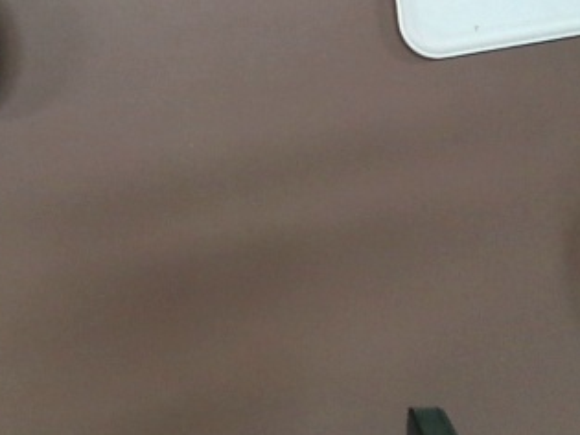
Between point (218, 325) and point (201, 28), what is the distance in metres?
0.260

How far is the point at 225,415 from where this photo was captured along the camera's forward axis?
0.669m

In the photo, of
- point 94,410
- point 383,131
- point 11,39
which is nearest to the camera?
point 11,39

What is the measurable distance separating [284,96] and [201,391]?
278 mm

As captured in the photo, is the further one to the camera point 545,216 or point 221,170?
point 545,216

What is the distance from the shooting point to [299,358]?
66.0 centimetres

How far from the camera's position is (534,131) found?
0.623 meters

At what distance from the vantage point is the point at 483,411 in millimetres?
694

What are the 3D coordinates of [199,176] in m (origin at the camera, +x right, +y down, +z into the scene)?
(-0.077, -0.036, 0.605)

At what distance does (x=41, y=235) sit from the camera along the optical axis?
0.605 m

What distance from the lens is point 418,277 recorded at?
0.650m

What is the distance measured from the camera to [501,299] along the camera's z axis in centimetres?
66.4

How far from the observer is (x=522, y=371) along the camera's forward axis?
0.686m

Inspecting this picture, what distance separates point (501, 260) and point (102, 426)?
39.1 centimetres

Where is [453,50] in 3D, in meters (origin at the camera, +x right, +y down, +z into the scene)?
(0.136, -0.140, 0.595)

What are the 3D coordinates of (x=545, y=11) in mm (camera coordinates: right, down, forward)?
(213, -172, 594)

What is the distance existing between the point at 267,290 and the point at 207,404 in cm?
12.3

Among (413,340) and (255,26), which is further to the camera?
(413,340)

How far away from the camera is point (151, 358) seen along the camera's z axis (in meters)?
0.646

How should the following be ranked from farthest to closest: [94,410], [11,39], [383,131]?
[94,410] > [383,131] > [11,39]

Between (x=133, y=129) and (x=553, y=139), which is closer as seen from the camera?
(x=133, y=129)

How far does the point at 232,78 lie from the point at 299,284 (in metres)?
0.191

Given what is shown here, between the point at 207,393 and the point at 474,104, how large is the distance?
1.145 feet
